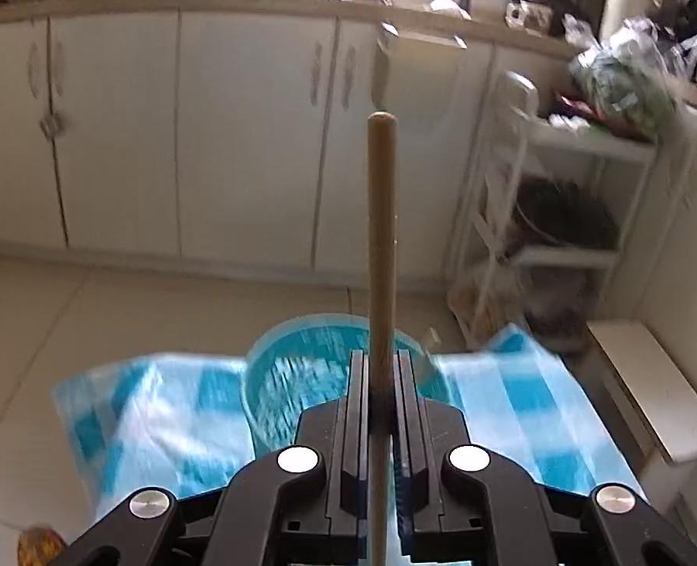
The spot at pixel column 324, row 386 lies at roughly 34 cm from the camera.
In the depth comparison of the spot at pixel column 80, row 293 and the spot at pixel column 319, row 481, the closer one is the spot at pixel column 319, row 481.
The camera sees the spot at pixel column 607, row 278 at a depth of 110 cm.
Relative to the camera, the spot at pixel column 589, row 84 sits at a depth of 87 cm.
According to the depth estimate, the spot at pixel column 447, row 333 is 129 cm from the camera.
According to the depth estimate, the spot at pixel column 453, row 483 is 7 cm from the camera.
